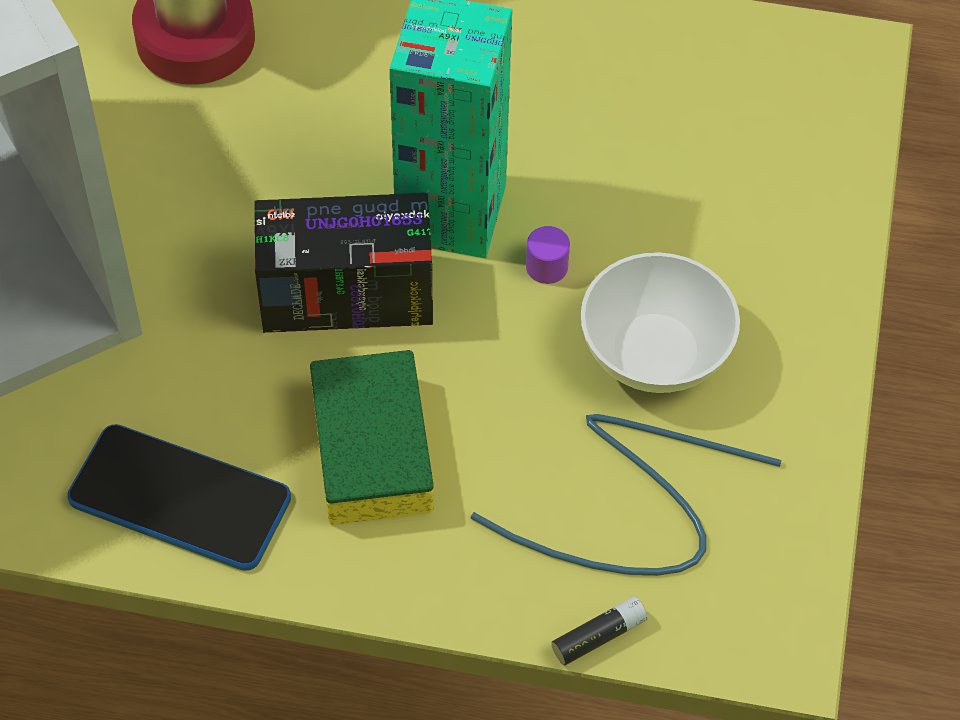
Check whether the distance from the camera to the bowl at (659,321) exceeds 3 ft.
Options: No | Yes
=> Yes
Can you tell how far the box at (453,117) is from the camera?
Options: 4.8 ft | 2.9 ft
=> 4.8 ft
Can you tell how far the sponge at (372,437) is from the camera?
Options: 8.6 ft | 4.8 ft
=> 4.8 ft
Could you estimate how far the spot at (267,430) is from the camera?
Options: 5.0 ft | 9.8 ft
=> 5.0 ft
